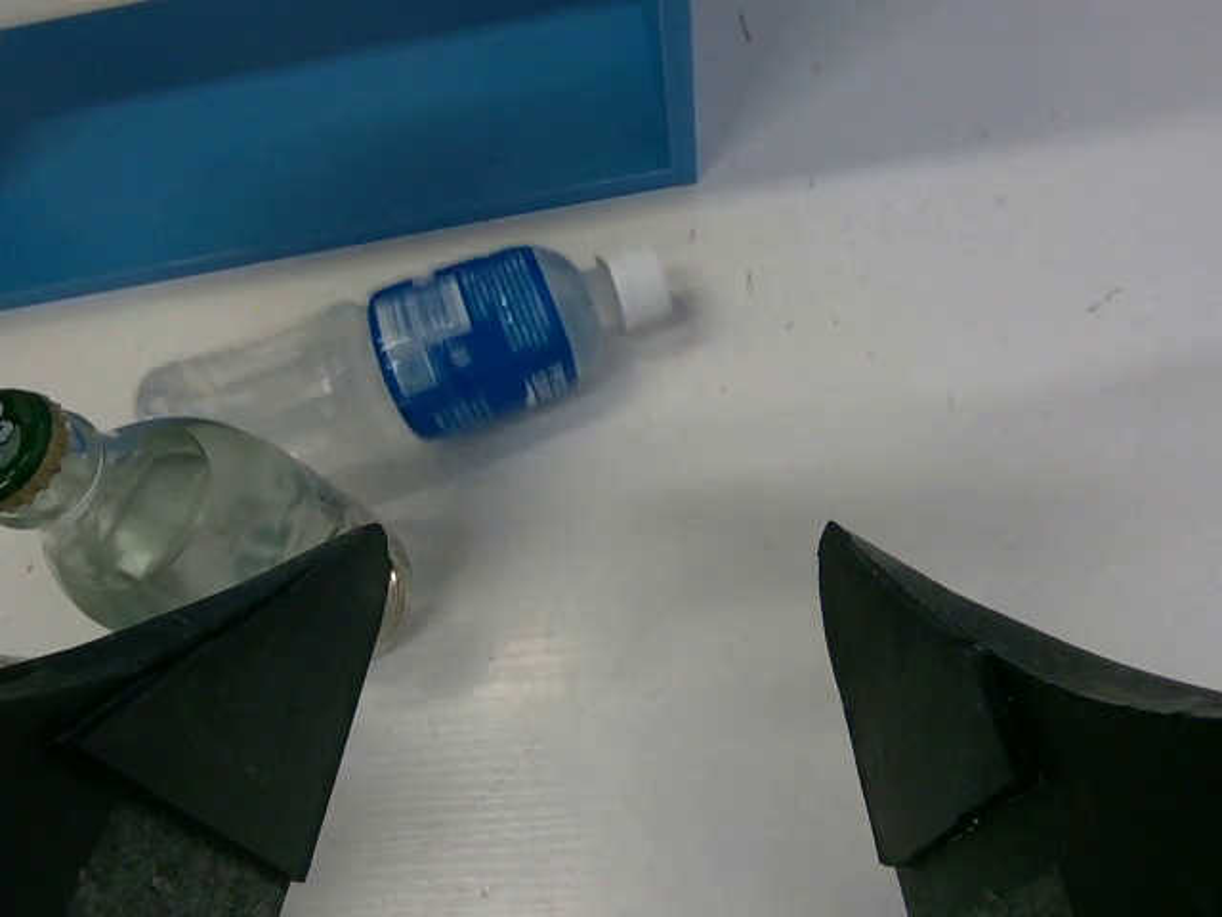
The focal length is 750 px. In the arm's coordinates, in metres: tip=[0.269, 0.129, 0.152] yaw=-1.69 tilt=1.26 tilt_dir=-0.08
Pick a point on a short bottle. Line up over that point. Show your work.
Short bottle: pixel (172, 526)
Where the gripper would land: (670, 646)
Gap right in the picture ≈ -0.111 m
Gap up in the picture ≈ 0.014 m
Picture right, in the arm's axes = (cos(yaw), sin(yaw)) = (cos(-1.69), sin(-1.69)) = (-0.119, -0.993)
Picture up, in the arm's axes = (-sin(yaw), cos(yaw)) = (0.993, -0.119)
Move = gap right * picture right + gap up * picture up = -0.111 * (-0.119, -0.993) + 0.014 * (0.993, -0.119) = (0.027, 0.109) m
Goal = tip + move = (0.269, 0.129) + (0.027, 0.109) = (0.296, 0.238) m
Distance to move = sqrt(0.027^2 + 0.109^2) = 0.112 m
Already lined up (within 0.02 m)? 0.112 >= 0.02, so no
